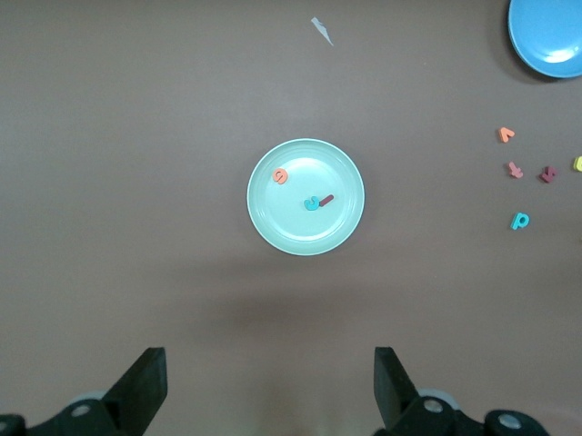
**Question:** Set the gripper width for the green plate: how wide is it, in cm? No need to be exact. Leave out the unit.
**Answer:** 20

